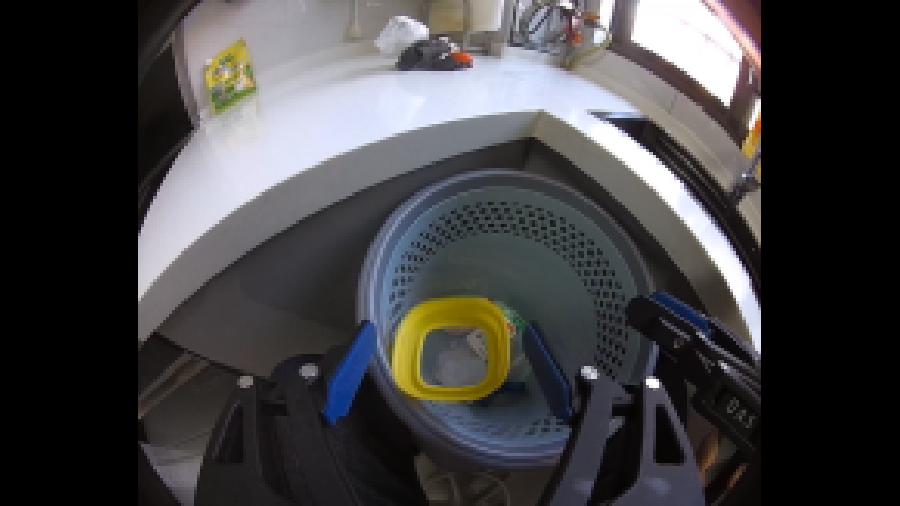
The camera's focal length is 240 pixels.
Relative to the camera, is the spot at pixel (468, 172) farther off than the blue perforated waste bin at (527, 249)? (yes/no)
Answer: No.
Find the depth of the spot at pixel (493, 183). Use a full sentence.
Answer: As far as I can tell, the spot at pixel (493, 183) is 9.3 inches from the camera.
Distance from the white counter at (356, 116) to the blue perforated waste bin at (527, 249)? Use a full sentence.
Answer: The estimated distance from the white counter at (356, 116) to the blue perforated waste bin at (527, 249) is 10.1 inches.
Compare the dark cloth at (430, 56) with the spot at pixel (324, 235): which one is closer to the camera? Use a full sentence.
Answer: Of the dark cloth at (430, 56) and the spot at pixel (324, 235), the one in front from the camera's view is the spot at pixel (324, 235).
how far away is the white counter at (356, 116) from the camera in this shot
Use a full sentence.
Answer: In this image, the depth of the white counter at (356, 116) is roughly 6.4 inches.
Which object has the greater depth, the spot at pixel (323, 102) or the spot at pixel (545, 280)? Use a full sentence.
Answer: Between the spot at pixel (545, 280) and the spot at pixel (323, 102), the one that lies farther from the camera is the spot at pixel (545, 280).
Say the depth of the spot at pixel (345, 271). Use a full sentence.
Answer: The z-distance from the camera to the spot at pixel (345, 271) is 8.6 inches.
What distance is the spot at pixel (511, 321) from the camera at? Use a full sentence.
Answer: In this image, the depth of the spot at pixel (511, 321) is roughly 15.5 inches.
